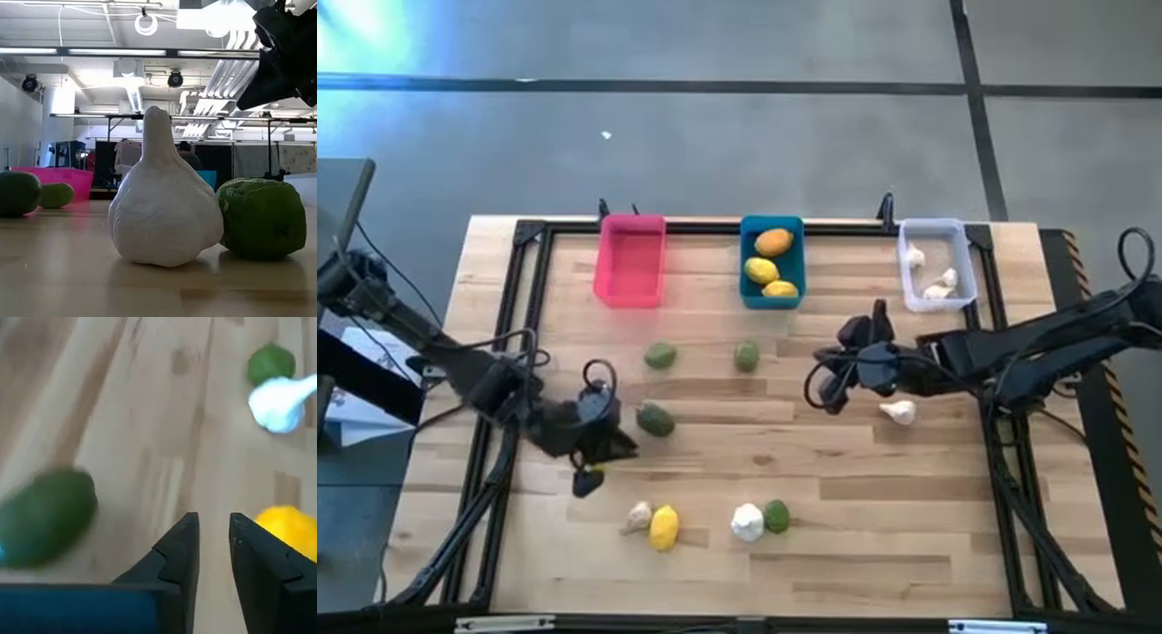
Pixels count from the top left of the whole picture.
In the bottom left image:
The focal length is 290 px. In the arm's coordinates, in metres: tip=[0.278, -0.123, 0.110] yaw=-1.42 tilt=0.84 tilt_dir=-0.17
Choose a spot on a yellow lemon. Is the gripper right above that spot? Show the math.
Yellow lemon: at (294, 535)
Where the gripper would land: (150, 568)
Gap right in the image ~ 0.103 m
Gap up in the image ~ 0.023 m
Image right, in the arm's axes = (cos(yaw), sin(yaw)) = (cos(-1.42), sin(-1.42)) = (0.150, -0.989)
Image up, in the arm's axes = (-sin(yaw), cos(yaw)) = (0.989, 0.150)
Move = gap right * image right + gap up * image up = 0.103 * (0.150, -0.989) + 0.023 * (0.989, 0.150) = (0.038, -0.098) m
Goal = tip + move = (0.278, -0.123) + (0.038, -0.098) = (0.316, -0.221) m
Length of the move = sqrt(0.038**2 + (-0.098)**2) = 0.105 m
Lined up (within 0.02 m)? 0.105 >= 0.02, so no
